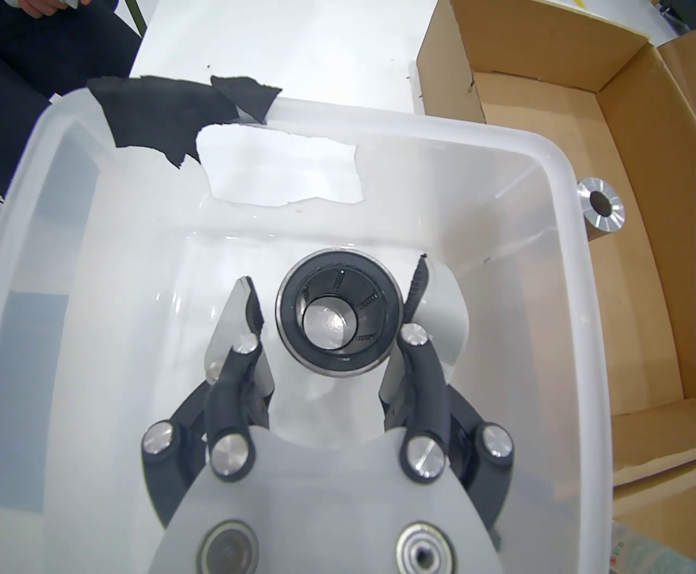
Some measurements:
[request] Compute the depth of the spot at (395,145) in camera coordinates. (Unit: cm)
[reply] Roughly 10.0 centimetres.
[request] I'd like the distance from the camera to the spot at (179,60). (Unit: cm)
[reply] Roughly 21.5 centimetres.
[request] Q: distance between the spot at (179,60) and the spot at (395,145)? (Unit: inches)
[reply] Roughly 9.5 inches.
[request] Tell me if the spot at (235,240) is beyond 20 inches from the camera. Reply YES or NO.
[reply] NO.
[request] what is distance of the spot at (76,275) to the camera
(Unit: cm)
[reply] Roughly 10.1 centimetres.
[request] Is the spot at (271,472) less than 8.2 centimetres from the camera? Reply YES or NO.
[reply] YES.
